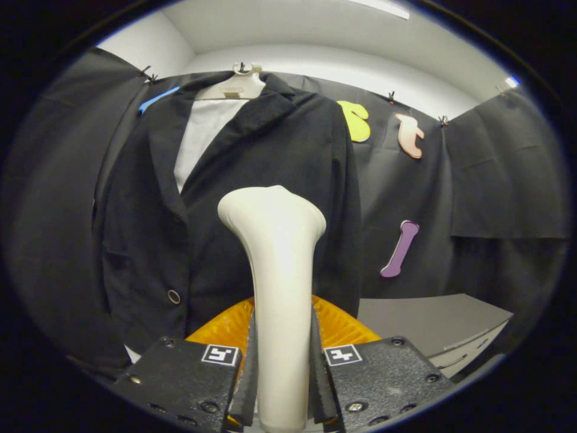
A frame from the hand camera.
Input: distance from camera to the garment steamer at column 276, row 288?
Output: roughly 109 mm
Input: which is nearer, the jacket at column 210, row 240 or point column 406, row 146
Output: the jacket at column 210, row 240
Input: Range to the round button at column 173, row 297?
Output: roughly 200 mm
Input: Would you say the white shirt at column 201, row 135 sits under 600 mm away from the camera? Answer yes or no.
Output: yes
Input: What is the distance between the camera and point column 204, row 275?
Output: roughly 211 mm
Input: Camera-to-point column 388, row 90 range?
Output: roughly 755 mm
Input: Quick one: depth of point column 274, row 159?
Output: roughly 242 mm
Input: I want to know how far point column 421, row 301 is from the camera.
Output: roughly 396 mm
